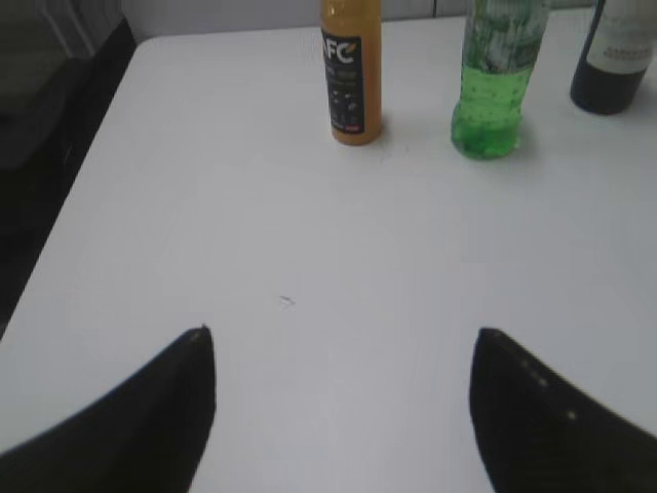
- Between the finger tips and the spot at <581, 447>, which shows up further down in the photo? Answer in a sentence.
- In the photo, the spot at <581, 447> appears further down.
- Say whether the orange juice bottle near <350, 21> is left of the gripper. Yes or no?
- no
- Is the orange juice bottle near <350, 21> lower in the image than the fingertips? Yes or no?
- No.
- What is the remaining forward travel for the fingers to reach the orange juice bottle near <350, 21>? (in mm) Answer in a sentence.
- Projected onto the approach axis, the distance from the fingertips to the orange juice bottle near <350, 21> comes to 351 mm.
